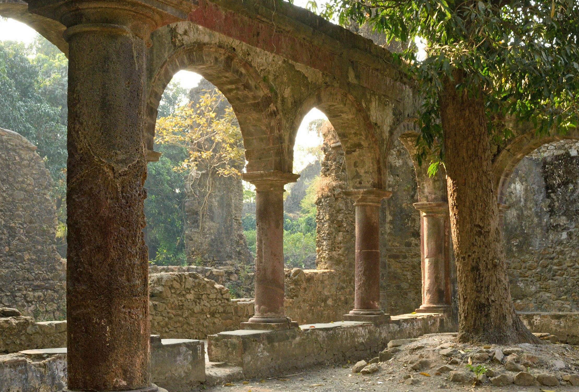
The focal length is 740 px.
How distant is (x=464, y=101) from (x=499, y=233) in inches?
62.7

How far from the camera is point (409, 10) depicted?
7651mm

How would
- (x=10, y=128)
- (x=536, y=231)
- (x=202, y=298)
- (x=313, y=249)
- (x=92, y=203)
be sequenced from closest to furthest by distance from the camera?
1. (x=92, y=203)
2. (x=202, y=298)
3. (x=536, y=231)
4. (x=10, y=128)
5. (x=313, y=249)

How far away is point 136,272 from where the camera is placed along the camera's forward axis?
336 centimetres

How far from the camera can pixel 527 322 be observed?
12479 millimetres

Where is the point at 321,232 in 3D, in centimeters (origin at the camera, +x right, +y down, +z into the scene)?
(71, 80, 1617)

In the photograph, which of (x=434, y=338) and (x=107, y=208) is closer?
(x=107, y=208)

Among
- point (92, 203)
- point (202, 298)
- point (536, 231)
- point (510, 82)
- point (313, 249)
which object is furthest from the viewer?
point (313, 249)

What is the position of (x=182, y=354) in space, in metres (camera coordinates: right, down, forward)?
(-1.09, 1.63, 7.72)

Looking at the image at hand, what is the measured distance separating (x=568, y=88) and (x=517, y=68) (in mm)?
685

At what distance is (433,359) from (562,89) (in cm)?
329

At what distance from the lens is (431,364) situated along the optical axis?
826 cm

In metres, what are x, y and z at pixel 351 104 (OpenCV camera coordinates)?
(0.93, -1.37, 11.05)

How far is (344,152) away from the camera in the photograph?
38.4 ft

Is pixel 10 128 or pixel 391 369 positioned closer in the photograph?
pixel 391 369

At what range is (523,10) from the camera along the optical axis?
7633 mm

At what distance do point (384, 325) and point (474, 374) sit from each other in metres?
3.16

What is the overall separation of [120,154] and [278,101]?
6.37 metres

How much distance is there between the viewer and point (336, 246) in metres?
16.0

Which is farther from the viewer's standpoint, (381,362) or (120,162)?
(381,362)

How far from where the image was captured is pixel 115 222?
3309 millimetres

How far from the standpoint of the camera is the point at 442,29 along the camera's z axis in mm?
7381

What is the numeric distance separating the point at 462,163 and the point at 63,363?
15.7 ft
